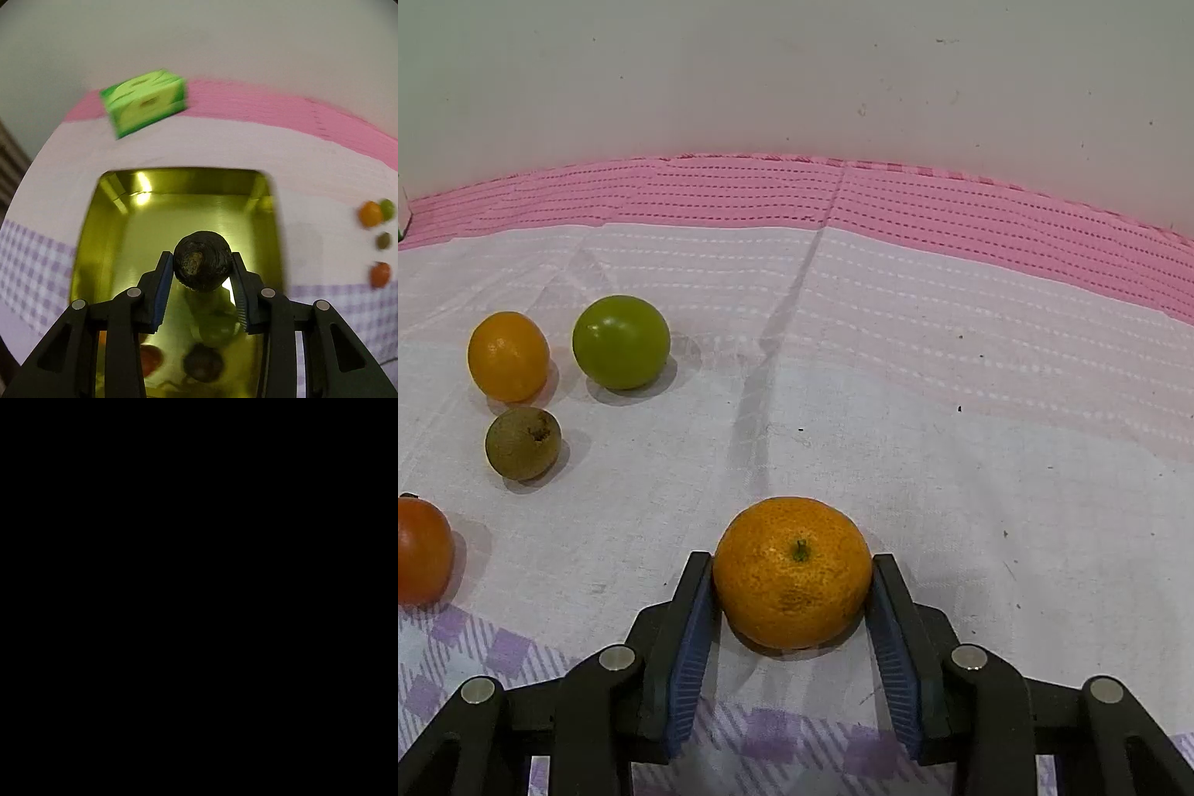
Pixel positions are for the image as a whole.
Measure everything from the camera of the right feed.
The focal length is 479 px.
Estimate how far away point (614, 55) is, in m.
0.294
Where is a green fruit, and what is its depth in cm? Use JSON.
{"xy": [621, 342], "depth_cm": 15.6}
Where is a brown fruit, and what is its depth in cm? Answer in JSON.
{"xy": [523, 443], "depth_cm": 13.5}
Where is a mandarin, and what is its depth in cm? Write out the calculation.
Pixel: (792, 578)
Edge pixels: (712, 575), (872, 575)
Size in pixels = 872 - 712 = 160 px
Physical size ≈ 3.7 cm
Distance = focal length · physical size / size in pixels = 479 · 3.7 / 160 = 11.1 cm
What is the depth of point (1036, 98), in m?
0.276
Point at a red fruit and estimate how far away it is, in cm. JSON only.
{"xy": [407, 550], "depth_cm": 10.2}
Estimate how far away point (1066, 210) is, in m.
0.305
